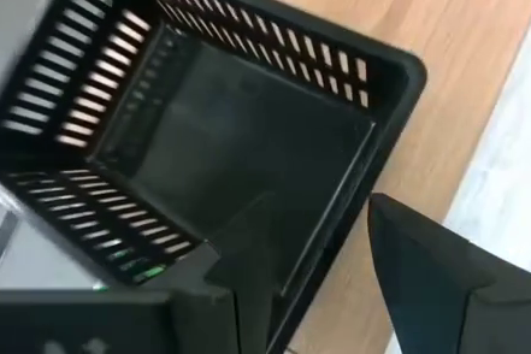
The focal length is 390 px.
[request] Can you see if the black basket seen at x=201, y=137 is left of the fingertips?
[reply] Yes
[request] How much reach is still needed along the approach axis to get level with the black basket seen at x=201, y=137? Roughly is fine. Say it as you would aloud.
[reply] Twenty-four centimetres
